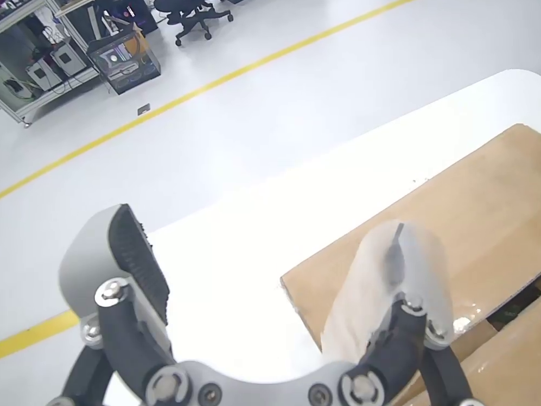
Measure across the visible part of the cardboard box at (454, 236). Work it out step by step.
Actual size ≈ 12.4 cm
Endpoints: (421, 185), (499, 305)
Apparent size = √((499 − 421)² + (305 − 185)²) = 143 px
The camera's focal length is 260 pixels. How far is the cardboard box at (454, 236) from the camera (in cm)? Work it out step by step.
Distance from the camera = focal length × actual size ÷ apparent size = 260 × 12.4 ÷ 143 = 22.5 cm
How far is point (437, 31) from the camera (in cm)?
177.1
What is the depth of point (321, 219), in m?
0.457
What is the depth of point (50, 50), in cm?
249.8
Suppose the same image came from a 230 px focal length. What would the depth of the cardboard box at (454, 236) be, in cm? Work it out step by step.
Distance from the camera = focal length × actual size ÷ apparent size = 230 × 12.4 ÷ 143 = 19.9 cm
